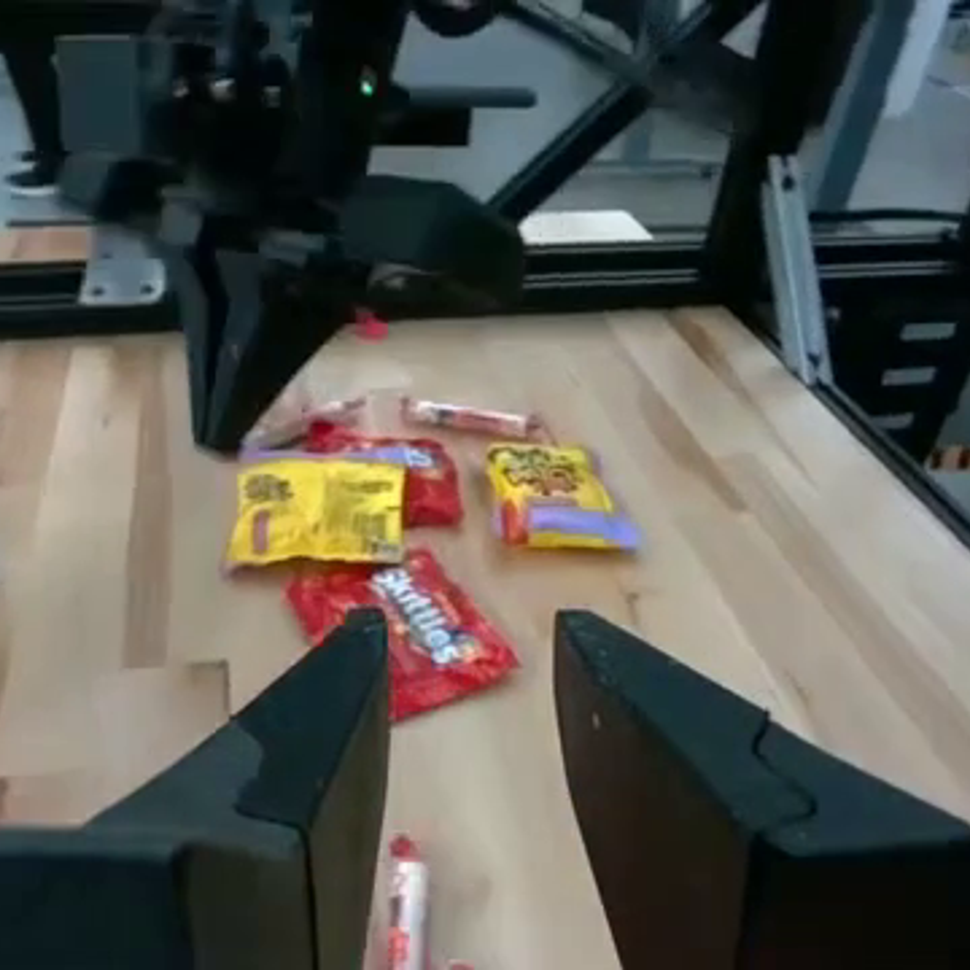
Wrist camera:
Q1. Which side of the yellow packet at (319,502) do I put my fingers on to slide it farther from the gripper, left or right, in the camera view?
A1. right

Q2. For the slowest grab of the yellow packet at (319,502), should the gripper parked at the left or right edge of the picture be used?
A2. right

